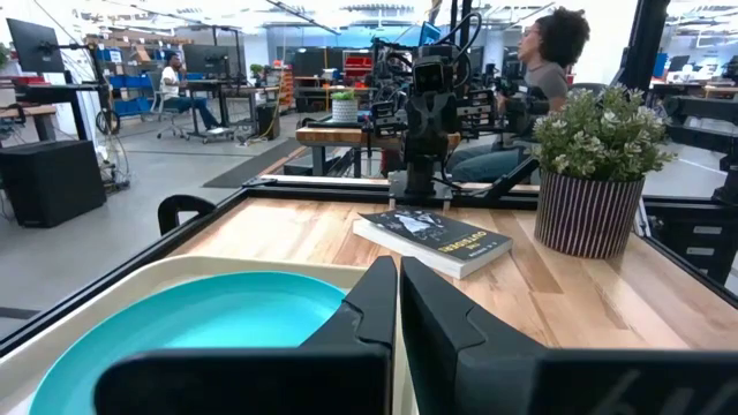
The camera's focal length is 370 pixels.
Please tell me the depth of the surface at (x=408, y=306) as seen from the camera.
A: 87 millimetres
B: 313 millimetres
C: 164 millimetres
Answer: A
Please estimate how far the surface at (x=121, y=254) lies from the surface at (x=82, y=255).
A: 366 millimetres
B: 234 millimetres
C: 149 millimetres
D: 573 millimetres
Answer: B
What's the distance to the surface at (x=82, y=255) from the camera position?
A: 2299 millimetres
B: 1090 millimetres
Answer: A
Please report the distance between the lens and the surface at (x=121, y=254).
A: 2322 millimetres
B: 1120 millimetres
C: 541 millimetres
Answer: A
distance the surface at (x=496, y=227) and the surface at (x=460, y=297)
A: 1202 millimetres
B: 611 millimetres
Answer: B
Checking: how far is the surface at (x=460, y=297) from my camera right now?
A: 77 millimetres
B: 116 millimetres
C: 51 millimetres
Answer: A
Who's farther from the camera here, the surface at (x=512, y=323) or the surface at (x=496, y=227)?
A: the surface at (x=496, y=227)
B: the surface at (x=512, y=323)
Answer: A
